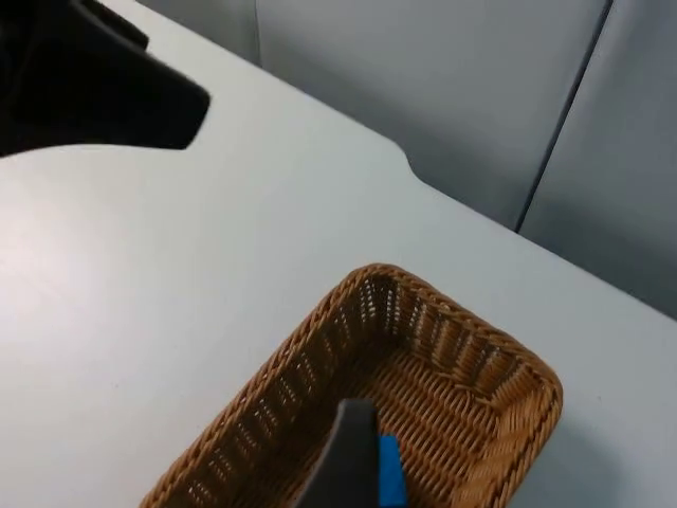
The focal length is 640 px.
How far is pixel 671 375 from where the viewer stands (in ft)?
1.811

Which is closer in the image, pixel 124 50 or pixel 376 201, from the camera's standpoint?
pixel 124 50

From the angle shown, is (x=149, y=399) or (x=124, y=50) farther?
(x=149, y=399)

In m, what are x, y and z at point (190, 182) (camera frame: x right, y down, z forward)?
(-0.148, -0.092, 0.653)

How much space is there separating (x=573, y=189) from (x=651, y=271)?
110 millimetres

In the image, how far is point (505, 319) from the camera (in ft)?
1.893

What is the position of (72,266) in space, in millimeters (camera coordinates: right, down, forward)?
(-242, -7, 593)

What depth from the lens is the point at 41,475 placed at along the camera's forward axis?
0.489 m

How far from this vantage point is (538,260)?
24.16 inches

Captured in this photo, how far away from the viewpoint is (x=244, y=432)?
468 mm

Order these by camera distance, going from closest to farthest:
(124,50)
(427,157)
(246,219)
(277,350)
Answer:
(124,50) → (277,350) → (246,219) → (427,157)

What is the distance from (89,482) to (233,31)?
0.581 meters

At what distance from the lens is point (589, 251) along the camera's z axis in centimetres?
66.5

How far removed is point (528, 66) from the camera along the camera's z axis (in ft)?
1.870

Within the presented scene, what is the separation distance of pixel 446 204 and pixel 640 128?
0.609 feet

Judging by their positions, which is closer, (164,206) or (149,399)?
(149,399)

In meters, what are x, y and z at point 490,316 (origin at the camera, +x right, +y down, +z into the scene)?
(0.137, 0.039, 0.578)

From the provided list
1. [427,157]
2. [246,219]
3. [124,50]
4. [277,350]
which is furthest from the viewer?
[427,157]

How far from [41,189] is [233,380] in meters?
0.287

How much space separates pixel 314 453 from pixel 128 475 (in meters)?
0.141

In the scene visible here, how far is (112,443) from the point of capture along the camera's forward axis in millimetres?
503

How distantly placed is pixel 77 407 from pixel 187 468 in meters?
0.139

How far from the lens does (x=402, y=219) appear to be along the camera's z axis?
63.6cm
